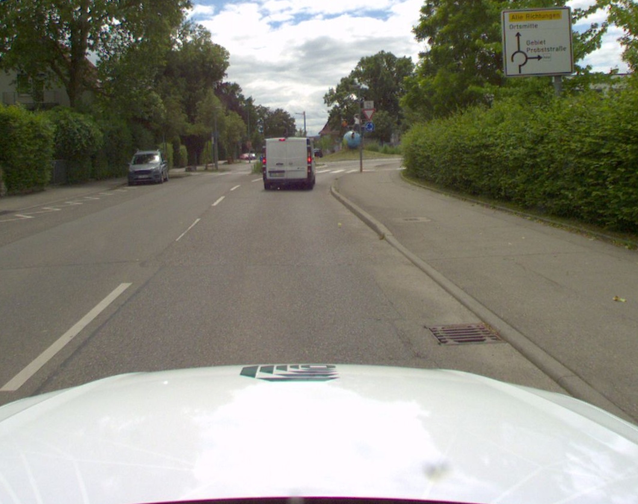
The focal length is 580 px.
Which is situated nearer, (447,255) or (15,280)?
(15,280)

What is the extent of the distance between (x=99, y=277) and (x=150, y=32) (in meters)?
36.5

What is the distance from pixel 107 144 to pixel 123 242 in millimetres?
23599

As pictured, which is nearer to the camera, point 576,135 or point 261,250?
point 261,250

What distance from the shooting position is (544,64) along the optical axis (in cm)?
1288

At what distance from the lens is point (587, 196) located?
32.2ft

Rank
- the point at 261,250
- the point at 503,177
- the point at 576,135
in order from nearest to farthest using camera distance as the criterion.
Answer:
1. the point at 261,250
2. the point at 576,135
3. the point at 503,177

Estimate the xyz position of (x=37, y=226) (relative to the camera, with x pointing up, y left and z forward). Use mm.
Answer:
(558, 6268, 12649)

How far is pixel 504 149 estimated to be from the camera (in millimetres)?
12521

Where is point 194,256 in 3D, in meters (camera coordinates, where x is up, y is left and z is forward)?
(-0.04, 1.83, 8.44)

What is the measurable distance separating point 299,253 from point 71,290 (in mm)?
3258

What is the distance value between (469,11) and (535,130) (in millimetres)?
10124

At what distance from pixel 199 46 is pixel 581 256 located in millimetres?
69633

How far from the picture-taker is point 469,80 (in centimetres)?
2059

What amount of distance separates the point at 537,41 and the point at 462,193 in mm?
5089

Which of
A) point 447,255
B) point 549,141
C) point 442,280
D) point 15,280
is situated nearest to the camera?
point 442,280

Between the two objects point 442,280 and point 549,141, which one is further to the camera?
point 549,141

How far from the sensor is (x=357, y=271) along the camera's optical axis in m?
7.42

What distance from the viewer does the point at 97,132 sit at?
27.6 metres

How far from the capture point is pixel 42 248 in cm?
960

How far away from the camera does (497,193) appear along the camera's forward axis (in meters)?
14.2

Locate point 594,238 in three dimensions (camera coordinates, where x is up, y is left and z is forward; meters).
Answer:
(0.25, -3.98, 8.95)

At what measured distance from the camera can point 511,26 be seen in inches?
503
